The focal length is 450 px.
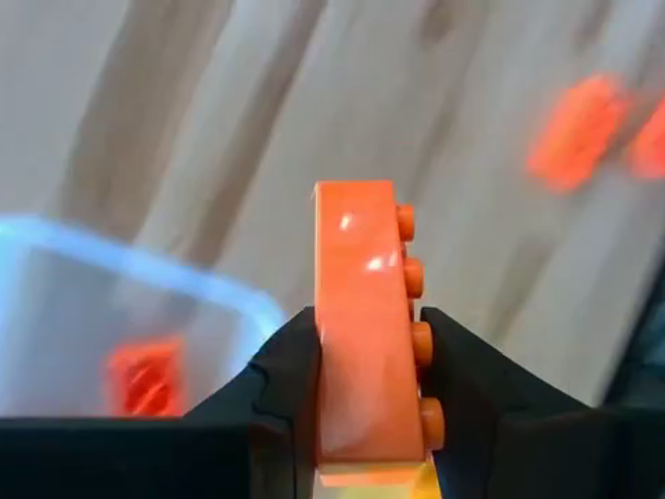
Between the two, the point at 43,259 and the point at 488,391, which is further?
the point at 43,259

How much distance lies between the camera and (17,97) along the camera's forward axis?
212mm

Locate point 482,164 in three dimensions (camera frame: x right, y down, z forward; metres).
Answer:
(0.099, -0.056, 0.298)

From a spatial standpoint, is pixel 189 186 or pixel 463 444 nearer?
pixel 463 444

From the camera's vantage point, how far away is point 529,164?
310 millimetres

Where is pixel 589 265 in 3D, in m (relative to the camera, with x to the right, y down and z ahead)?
(0.195, 0.012, 0.340)

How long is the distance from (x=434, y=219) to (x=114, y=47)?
0.674ft

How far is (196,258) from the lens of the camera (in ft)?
0.816

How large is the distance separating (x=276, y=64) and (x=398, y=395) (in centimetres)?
21.5

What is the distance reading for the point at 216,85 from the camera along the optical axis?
24.0 cm

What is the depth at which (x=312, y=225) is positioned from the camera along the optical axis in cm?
26.7

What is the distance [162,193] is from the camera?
239mm

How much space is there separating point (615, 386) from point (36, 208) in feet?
1.405

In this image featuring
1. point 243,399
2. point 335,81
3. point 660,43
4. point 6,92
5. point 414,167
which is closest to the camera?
point 243,399

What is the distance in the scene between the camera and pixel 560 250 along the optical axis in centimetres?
32.9

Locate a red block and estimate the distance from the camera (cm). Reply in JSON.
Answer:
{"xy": [366, 305], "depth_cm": 9.2}

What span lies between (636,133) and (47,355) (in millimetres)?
417

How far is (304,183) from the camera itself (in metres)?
0.262
